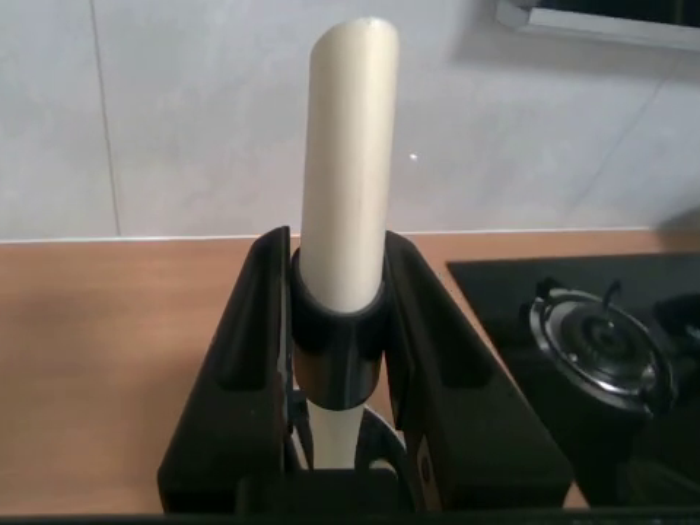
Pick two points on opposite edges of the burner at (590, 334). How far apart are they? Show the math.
Physical span ~ 20.4 cm
Edges: (552, 287), (652, 411)
Span in the image = sqrt((652 - 552)**2 + (411 - 287)**2) = 159 px
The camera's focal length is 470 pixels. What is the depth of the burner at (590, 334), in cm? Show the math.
Depth = focal length * physical span / span in the image = 470 * 20.4 / 159 = 60.3 cm
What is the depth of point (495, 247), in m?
0.80
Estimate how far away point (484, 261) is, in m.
0.76
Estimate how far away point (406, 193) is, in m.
0.73
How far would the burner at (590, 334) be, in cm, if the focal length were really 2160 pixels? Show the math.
Depth = focal length * physical span / span in the image = 2160 * 20.4 / 159 = 277.1 cm
